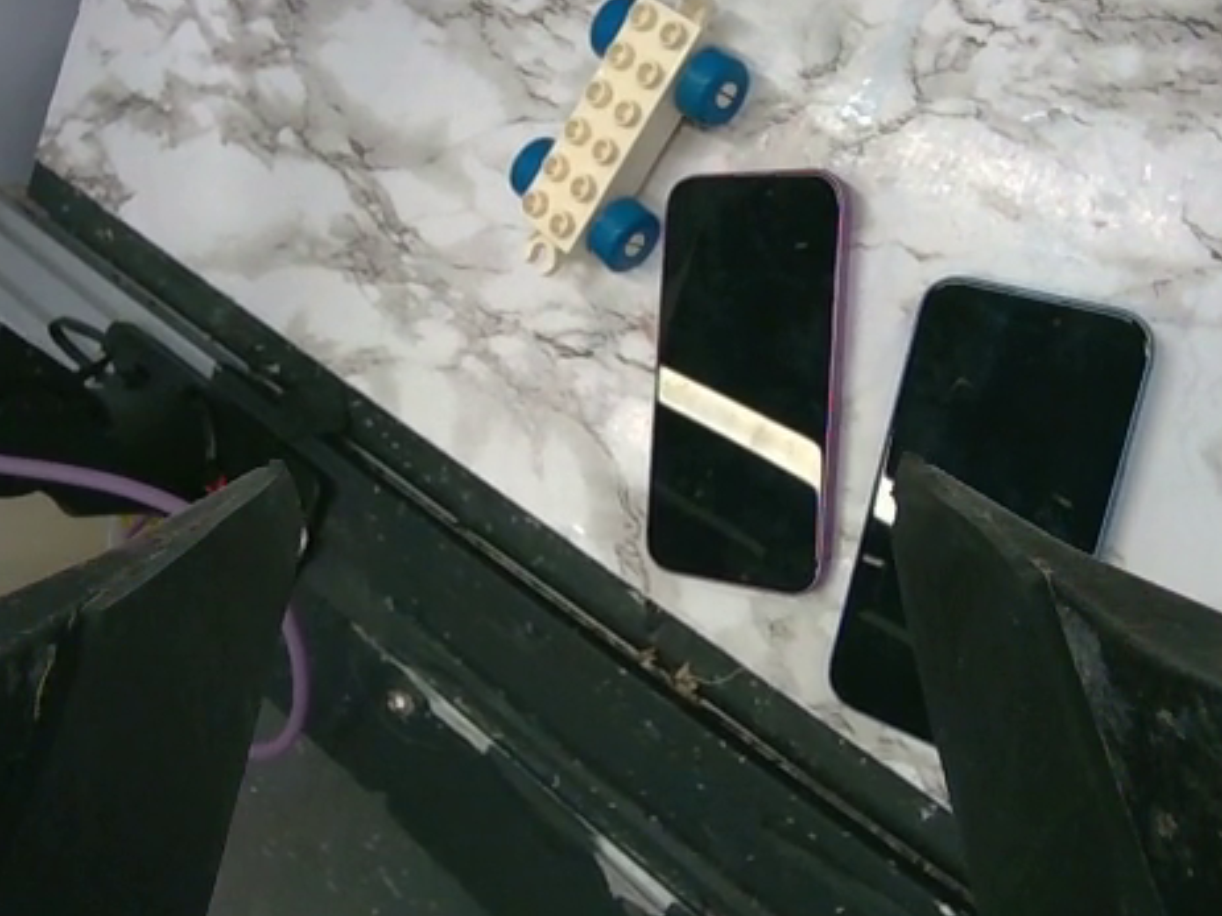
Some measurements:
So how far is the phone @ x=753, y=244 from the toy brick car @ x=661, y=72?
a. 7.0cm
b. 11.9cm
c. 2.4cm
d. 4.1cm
a.

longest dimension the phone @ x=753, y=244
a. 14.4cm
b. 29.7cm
a.

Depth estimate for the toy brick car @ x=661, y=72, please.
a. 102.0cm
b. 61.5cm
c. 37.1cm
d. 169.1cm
c.

